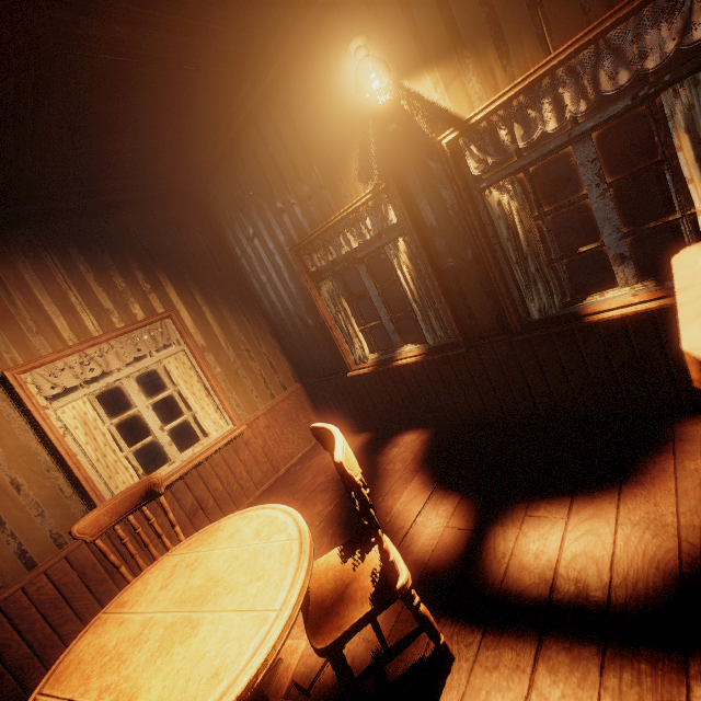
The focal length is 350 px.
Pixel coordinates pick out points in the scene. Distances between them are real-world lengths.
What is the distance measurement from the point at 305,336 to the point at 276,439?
142 cm

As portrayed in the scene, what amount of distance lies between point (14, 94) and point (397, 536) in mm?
4075

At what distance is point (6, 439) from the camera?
9.77 feet

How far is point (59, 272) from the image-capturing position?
346cm

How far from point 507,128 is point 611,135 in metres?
13.2

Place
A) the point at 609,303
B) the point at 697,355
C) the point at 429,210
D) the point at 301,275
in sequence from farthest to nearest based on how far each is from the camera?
the point at 301,275
the point at 429,210
the point at 609,303
the point at 697,355

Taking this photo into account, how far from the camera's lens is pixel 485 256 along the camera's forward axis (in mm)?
2740

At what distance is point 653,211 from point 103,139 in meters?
15.6

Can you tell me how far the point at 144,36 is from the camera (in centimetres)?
244

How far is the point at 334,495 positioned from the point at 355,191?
2962mm

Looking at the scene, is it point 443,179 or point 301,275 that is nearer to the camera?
point 443,179

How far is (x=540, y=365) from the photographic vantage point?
2900 millimetres

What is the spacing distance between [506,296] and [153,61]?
3.26m

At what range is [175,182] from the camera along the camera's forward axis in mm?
4387

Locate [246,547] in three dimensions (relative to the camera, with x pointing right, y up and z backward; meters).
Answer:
(-0.56, -1.06, -1.89)

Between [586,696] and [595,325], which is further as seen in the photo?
[595,325]

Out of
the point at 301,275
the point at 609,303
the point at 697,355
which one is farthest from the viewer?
the point at 301,275

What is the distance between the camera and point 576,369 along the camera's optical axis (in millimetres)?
2744

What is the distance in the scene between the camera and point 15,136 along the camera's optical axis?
2711mm

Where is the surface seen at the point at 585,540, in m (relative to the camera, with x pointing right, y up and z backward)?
(1.29, -1.04, -1.92)

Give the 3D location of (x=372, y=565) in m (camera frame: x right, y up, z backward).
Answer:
(0.11, -1.07, -1.75)

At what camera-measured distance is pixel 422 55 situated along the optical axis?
2.49 m

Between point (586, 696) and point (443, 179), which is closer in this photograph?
point (586, 696)
